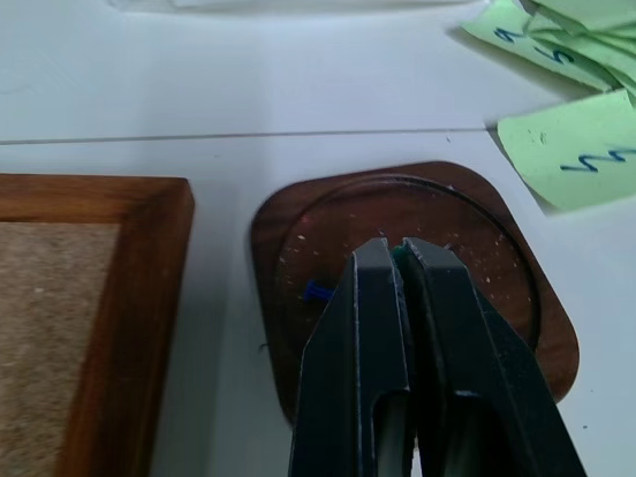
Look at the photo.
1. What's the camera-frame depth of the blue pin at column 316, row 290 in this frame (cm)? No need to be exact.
Somewhere near 15 cm.
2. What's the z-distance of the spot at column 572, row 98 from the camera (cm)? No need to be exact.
Maybe 23 cm.
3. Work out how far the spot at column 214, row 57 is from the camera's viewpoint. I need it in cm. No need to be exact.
Approximately 22 cm.
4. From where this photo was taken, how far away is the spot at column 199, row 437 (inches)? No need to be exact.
Depth: 5 in.
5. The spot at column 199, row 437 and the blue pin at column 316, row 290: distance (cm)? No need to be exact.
That's roughly 5 cm.
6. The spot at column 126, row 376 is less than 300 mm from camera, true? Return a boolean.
True
